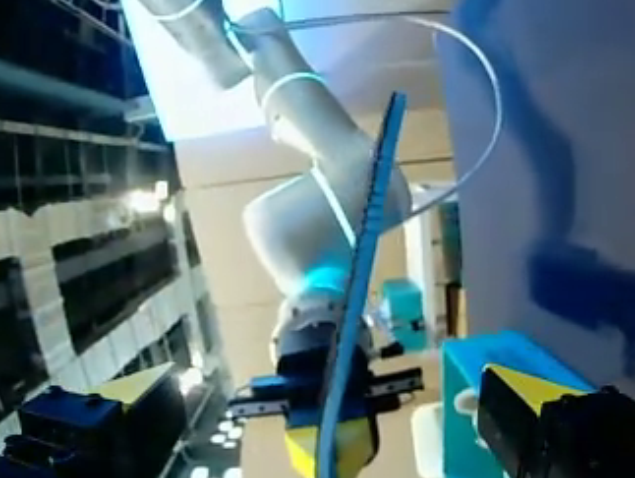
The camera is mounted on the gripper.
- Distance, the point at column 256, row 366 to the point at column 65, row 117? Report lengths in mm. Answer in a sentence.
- Between the point at column 256, row 366 and the point at column 65, row 117, the distance is 3998 mm.
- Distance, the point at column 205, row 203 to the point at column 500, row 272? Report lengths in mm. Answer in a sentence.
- Between the point at column 205, row 203 and the point at column 500, row 272, the distance is 1879 mm.
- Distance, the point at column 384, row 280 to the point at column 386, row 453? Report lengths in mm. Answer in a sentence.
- Between the point at column 384, row 280 and the point at column 386, row 453, the distance is 1119 mm.
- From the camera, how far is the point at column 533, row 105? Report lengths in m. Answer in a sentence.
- In this image, the depth of the point at column 533, row 105 is roughly 0.507 m.
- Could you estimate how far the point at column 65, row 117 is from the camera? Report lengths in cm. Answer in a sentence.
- The point at column 65, row 117 has a depth from the camera of 437.5 cm.
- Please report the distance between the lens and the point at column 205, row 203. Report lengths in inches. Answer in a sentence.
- From where the picture was taken, the point at column 205, row 203 is about 91.0 in away.
